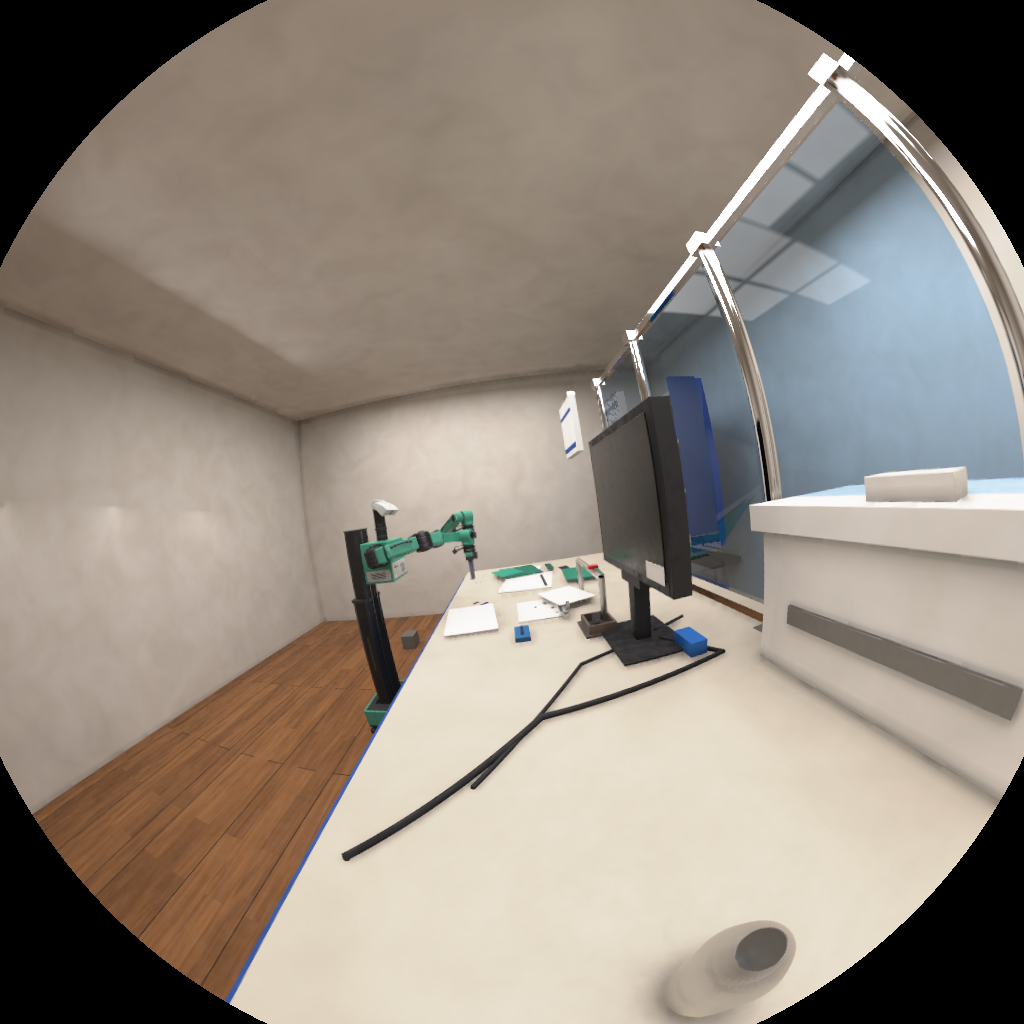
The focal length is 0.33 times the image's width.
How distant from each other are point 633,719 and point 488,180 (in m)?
2.204

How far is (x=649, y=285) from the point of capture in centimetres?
219.2

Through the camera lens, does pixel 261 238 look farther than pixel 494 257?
No

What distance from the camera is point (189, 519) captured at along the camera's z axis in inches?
81.57

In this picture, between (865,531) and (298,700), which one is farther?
(298,700)

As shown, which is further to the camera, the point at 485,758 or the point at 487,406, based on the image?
the point at 487,406

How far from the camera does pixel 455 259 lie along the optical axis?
1760 millimetres

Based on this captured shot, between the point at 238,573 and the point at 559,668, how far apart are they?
3382 mm

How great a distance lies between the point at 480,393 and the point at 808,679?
167.27 inches

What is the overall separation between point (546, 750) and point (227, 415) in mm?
3999

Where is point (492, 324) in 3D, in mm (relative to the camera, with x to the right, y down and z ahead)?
(-173, -1668, 2729)

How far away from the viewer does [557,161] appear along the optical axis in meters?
1.012

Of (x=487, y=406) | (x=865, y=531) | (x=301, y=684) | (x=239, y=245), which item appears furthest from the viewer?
(x=487, y=406)

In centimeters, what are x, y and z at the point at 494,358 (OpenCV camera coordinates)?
(-19.2, -168.2, 349.1)

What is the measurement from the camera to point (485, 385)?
4159 millimetres

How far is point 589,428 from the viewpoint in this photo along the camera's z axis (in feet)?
13.750

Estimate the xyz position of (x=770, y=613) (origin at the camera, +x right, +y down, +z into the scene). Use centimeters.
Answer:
(69.6, 27.3, 71.0)

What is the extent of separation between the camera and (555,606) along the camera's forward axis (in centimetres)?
160.5

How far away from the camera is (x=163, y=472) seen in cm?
177.5

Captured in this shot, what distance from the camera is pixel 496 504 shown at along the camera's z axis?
4.192 meters

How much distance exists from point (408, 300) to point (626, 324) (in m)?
2.070

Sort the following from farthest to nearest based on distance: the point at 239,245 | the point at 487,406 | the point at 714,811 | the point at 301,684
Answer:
1. the point at 487,406
2. the point at 301,684
3. the point at 239,245
4. the point at 714,811

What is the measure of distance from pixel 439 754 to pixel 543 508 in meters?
3.674
